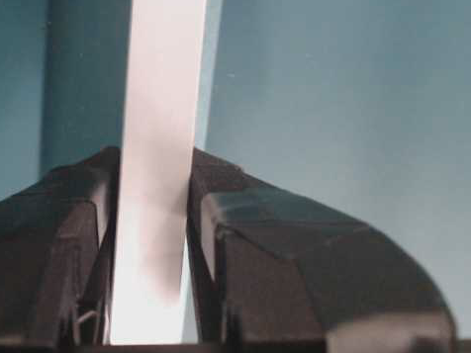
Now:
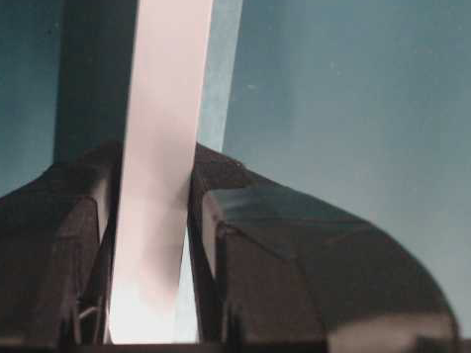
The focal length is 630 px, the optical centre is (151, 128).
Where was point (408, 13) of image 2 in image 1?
[367, 37]
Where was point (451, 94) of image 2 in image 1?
[410, 107]
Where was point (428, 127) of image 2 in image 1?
[392, 136]
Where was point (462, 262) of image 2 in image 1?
[430, 258]
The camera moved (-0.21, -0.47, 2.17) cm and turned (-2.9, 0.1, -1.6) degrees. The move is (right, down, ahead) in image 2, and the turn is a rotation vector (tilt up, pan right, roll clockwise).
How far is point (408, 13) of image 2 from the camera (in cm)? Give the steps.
Match in image 1: (367, 37)
Lens distortion: small
With the camera's turn undone = (367, 37) rotated by (2.9, -0.1, 1.6) degrees = (371, 10)
Shift in x = 371 - 408 = -37 px
Pixels from centre = 371 - 151 = 220 px
Depth = (focal length * move right - pixels from centre * move ahead) / shift = (630 * (-0.21) - 220 * 2.17) / (-37) = (-132.3 - 477.4) / (-37) = -609.7 / (-37) = 16.5 cm
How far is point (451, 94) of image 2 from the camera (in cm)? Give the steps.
Match in image 1: (410, 107)
Lens distortion: small
With the camera's turn undone = (410, 107) rotated by (2.9, -0.1, 1.6) degrees = (410, 82)
Shift in x = 410 - 451 = -41 px
Pixels from centre = 410 - 151 = 259 px
Depth = (focal length * move right - pixels from centre * move ahead) / shift = (630 * (-0.21) - 259 * 2.17) / (-41) = (-132.3 - 562.03) / (-41) = -694.33 / (-41) = 16.9 cm
